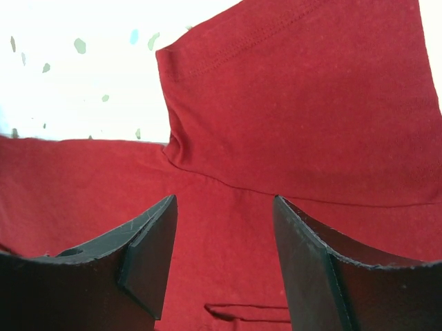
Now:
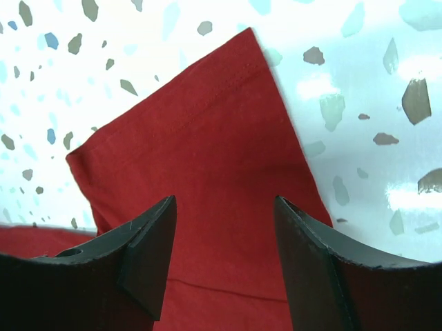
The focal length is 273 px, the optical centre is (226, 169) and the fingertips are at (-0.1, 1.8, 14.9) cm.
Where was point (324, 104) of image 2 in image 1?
out of view
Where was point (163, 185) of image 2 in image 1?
[256, 84]
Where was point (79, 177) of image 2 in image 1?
[164, 75]
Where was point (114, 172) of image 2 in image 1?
[203, 71]
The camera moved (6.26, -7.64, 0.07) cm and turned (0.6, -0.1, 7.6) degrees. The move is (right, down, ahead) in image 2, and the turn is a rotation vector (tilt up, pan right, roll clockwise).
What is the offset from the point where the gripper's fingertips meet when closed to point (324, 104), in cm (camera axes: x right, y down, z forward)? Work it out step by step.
Match in image 1: out of view, so can't triangulate
Estimated depth ≈ 14.5 cm
Right of the camera = (x − centre x) × depth / focal length = (324 − 226) × 14.5 / 273 = 5.2 cm
Down from the camera = (y − centre y) × depth / focal length = (104 − 169) × 14.5 / 273 = -3.5 cm
From the fingertips = (right, down, depth) − fingertips = (5.2, -3.5, 14.5) − (-0.1, 1.8, 14.9) = (5.3, -5.3, -0.4) cm
Would the fingertips close on that exact spot? no
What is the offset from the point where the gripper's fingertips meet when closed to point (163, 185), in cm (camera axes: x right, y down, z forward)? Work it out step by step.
Match in image 1: (256, 84)
Lens distortion: small
Corrected for the turn = (256, 84) rotated by (-0.6, 0.1, -7.6) degrees = (245, 84)
Shift in y = 84 − 185 = -101 px
Pixels from centre = 84 − 169 = -85 px
Depth = (focal length × move down − pixels from centre × move ahead) / shift = (273 × (-7.64) − (-85) × 0.07) / (-101) = (-2085.72 − (-5.95)) / (-101) = -2079.77 / (-101) = 20.6 cm
Right of the camera = (x − centre x) × depth / focal length = (163 − 226) × 20.6 / 273 = -4.8 cm
Down from the camera = (y − centre y) × depth / focal length = (185 − 169) × 20.6 / 273 = 1.2 cm
From the fingertips = (right, down, depth) − fingertips = (-4.8, 1.2, 20.6) − (-0.1, 1.8, 14.9) = (-4.7, -0.6, 5.7) cm
Would the fingertips close on that exact spot? no
